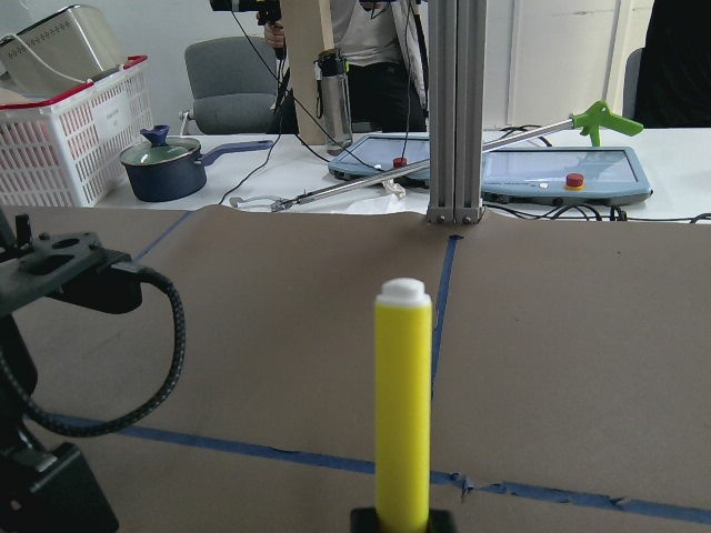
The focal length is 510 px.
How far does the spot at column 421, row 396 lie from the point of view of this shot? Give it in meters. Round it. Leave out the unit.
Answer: 0.13
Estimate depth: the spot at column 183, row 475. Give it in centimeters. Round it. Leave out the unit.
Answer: 38
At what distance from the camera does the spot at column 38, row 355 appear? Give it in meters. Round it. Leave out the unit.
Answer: 0.51
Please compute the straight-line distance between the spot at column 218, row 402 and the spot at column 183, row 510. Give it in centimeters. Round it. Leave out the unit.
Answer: 10
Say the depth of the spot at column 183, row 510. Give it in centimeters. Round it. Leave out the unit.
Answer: 35
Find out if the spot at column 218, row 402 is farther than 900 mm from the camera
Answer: nope
